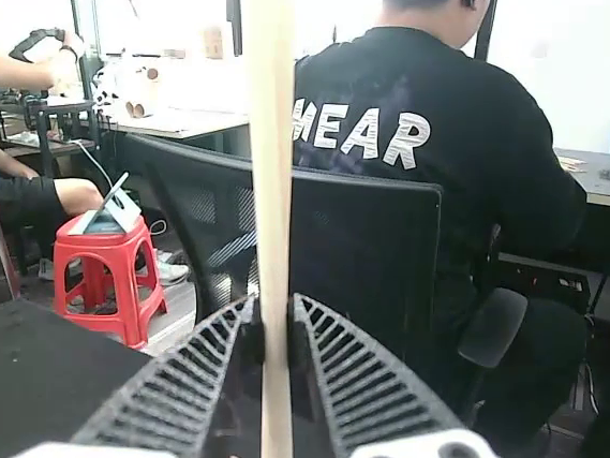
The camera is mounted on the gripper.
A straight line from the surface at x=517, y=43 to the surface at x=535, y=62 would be 9 centimeters long.
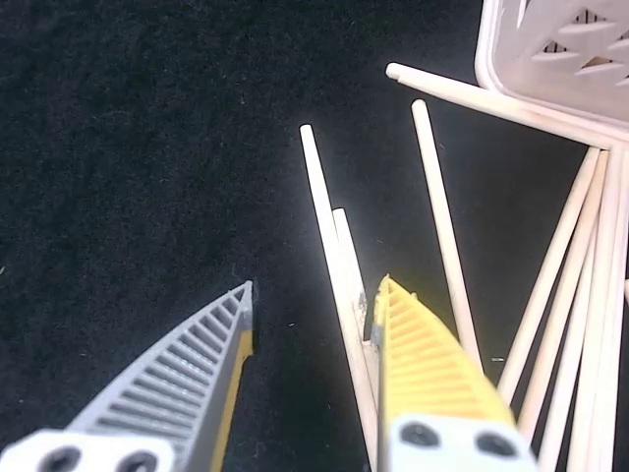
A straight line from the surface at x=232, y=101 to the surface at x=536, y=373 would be 15 centimeters long.
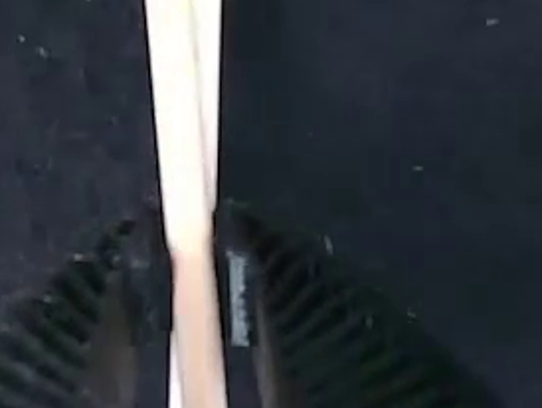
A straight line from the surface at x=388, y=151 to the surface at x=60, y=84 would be 5 centimeters long.
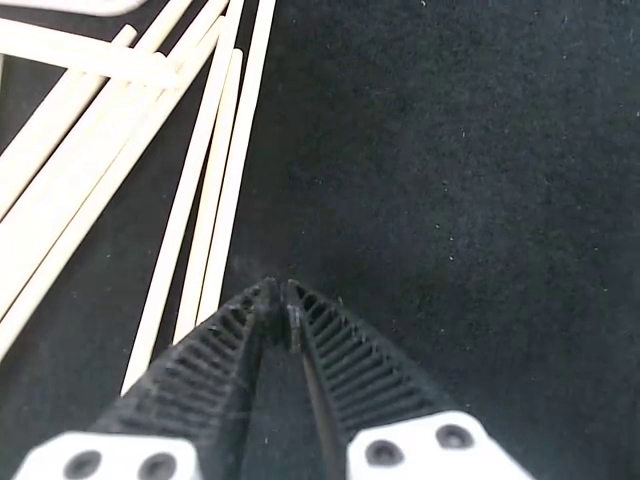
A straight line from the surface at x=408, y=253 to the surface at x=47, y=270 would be 12 centimeters long.
